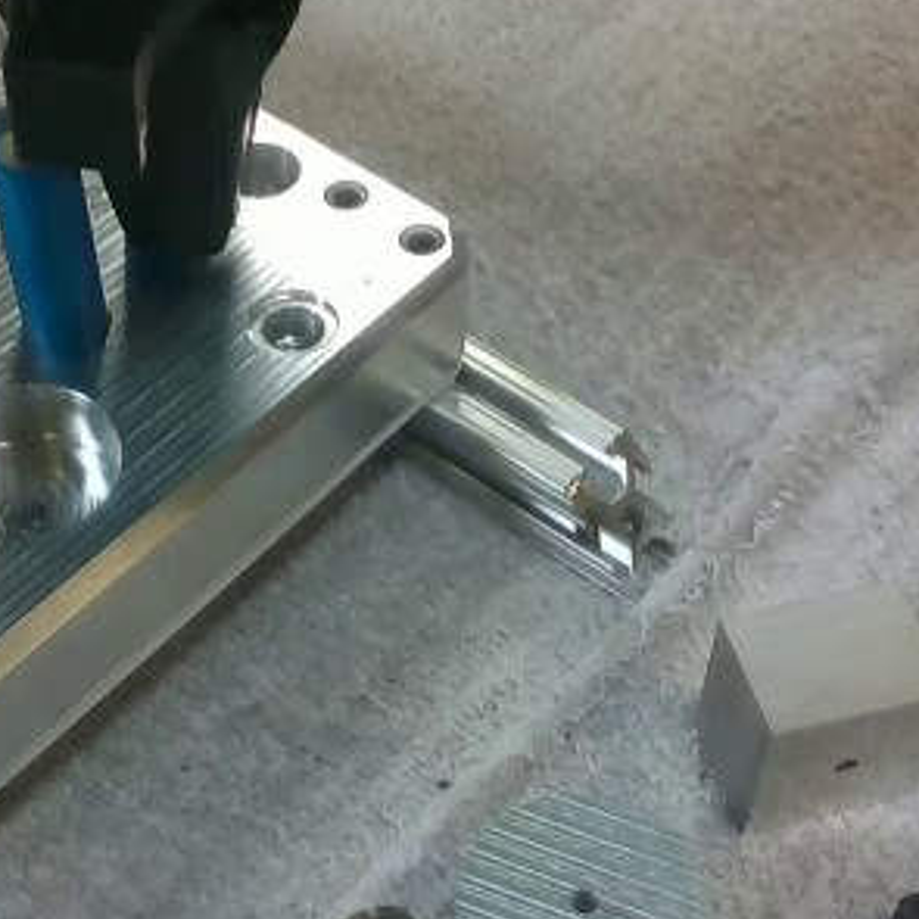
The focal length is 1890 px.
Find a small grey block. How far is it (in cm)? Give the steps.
Position in the image: (830, 693)
Edge pixels: (805, 603), (845, 805)
Span in the image = sqrt((845 - 805)**2 + (805 - 603)**2) = 206 px
Actual span ~ 4.3 cm
Depth = focal length * actual span / span in the image = 1890 * 4.3 / 206 = 39.5 cm
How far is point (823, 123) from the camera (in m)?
0.51
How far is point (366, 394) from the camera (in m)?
0.40
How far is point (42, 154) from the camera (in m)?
0.32
